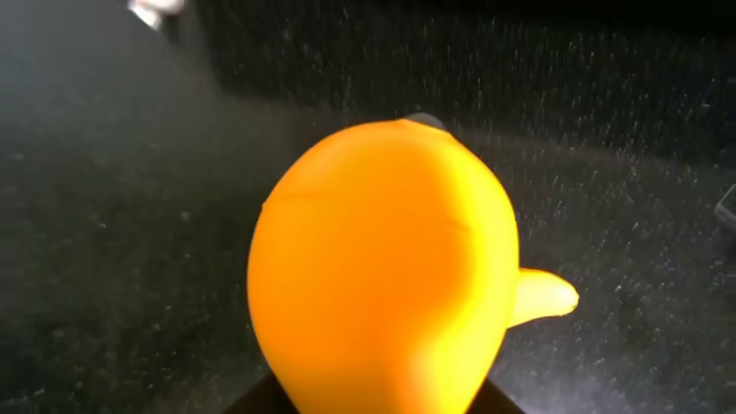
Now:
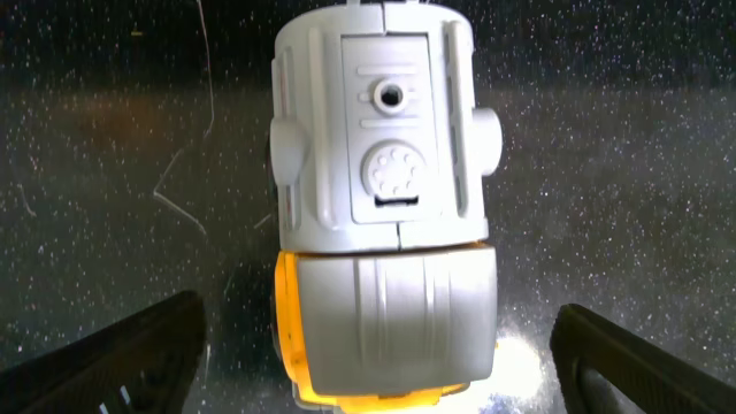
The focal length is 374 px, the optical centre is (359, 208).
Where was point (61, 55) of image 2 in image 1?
[654, 104]
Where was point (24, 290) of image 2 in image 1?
[632, 242]
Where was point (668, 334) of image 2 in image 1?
out of view
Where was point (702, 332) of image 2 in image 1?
out of view
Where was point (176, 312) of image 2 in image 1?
on the gripper
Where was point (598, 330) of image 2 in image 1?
on the gripper
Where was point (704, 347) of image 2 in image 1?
out of view
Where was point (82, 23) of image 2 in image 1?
[668, 87]
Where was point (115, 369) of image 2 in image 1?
on the gripper
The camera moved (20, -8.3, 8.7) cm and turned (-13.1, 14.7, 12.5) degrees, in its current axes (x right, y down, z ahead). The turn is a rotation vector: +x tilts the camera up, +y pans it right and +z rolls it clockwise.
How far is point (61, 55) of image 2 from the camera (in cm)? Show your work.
Match in image 1: (654, 104)
Lens distortion: small
With the camera's turn undone = (654, 104) rotated by (13.1, -14.7, -12.5) degrees = (508, -23)
Parallax in x = 508 - 61 = 447 px
Pixels from centre = 508 - 359 = 149 px
Depth = (focal length × move right - pixels from centre × move ahead) / parallax = (374 × 20 - 149 × 8.7) / 447 = (7480 - 1296.3) / 447 = 6183.7 / 447 = 13.8 cm
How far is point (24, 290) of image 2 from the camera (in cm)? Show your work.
Match in image 1: (632, 242)
Lens distortion: small
With the camera's turn undone = (632, 242) rotated by (13.1, -14.7, -12.5) degrees = (502, 114)
Parallax in x = 502 - 24 = 478 px
Pixels from centre = 502 - 359 = 143 px
Depth = (focal length × move right - pixels from centre × move ahead) / parallax = (374 × 20 - 143 × 8.7) / 478 = (7480 - 1244.1) / 478 = 6235.9 / 478 = 13.0 cm
